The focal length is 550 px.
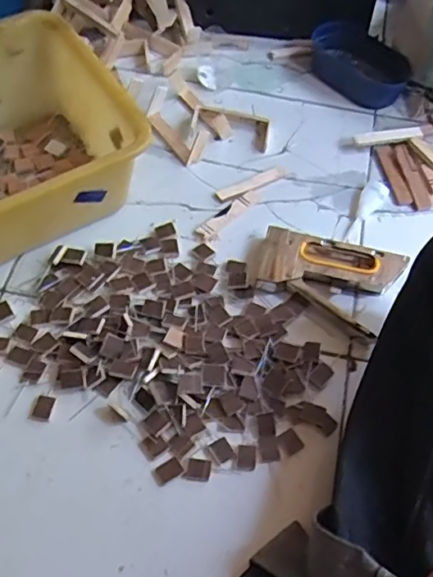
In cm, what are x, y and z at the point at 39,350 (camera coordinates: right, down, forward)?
(-18.6, 6.7, 59.8)

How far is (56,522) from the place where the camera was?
508mm

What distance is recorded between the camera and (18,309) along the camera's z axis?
0.63 m

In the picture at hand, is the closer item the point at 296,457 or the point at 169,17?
the point at 296,457

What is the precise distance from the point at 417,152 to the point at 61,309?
0.50 m

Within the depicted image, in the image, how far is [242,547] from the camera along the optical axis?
19.56 inches

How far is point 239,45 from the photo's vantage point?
0.87m

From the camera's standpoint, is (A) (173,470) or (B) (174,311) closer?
(A) (173,470)

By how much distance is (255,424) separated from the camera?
0.56 m

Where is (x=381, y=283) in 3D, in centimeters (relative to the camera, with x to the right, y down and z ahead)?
(19.5, -0.5, 64.2)

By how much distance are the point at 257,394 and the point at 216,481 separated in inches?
3.78

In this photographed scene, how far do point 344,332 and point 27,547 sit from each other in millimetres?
382

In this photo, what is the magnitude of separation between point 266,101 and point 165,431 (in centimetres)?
50.7

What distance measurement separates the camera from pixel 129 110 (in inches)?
24.71

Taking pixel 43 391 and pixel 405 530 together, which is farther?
pixel 43 391

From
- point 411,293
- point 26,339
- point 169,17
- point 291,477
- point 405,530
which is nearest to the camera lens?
point 405,530

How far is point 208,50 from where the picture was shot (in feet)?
2.81

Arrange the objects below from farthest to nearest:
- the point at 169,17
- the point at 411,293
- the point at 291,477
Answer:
the point at 169,17 > the point at 291,477 > the point at 411,293

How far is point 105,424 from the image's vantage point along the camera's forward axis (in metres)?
0.56

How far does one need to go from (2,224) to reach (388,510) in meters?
0.47

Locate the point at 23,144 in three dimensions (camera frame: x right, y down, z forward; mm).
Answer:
(-252, -187, 767)

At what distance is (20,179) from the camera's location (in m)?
0.72

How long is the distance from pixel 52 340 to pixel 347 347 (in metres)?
0.32
